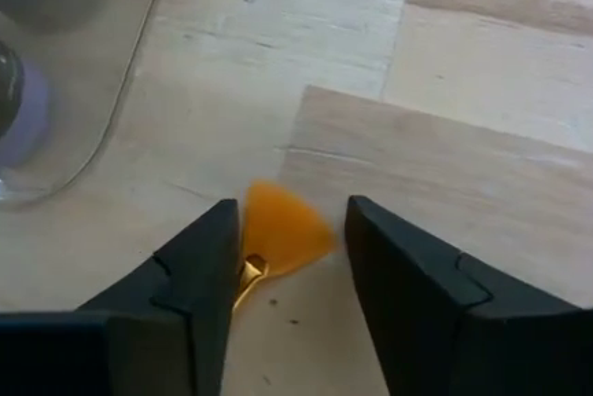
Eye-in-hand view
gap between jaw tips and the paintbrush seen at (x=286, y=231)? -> The straight-line distance between the gripper tips and the paintbrush seen at (x=286, y=231) is 0.006 m.
